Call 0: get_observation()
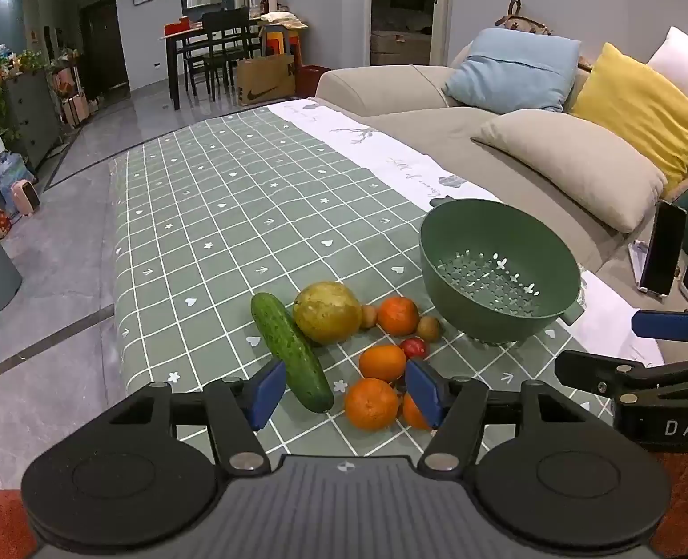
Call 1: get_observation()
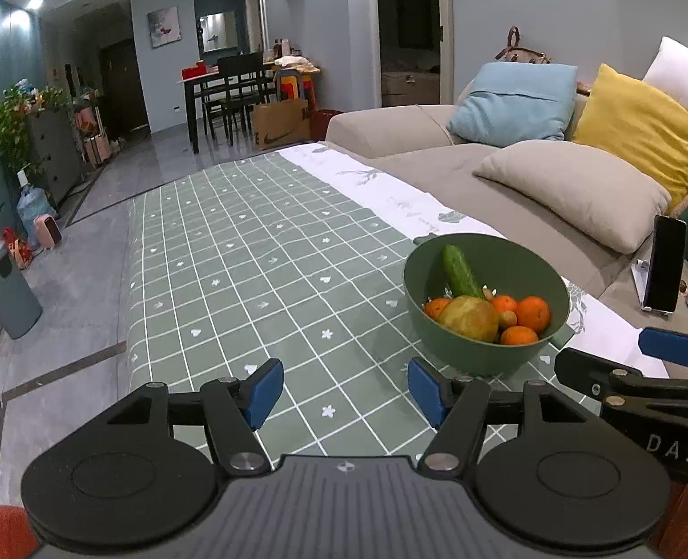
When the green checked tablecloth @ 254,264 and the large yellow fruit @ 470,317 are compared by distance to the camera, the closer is the large yellow fruit.
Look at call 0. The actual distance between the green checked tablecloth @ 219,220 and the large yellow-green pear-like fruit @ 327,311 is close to 11.6 inches.
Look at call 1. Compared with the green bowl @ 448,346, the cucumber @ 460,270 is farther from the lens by 3.3 inches.
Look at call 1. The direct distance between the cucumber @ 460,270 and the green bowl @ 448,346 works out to 4.7 inches.
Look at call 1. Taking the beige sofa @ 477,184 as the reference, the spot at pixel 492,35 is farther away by 16.2 inches.
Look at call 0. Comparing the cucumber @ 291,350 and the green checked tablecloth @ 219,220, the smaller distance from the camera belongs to the cucumber.
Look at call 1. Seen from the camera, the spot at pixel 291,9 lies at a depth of 101.6 inches.
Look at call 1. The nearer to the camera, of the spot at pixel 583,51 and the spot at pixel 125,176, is the spot at pixel 583,51.
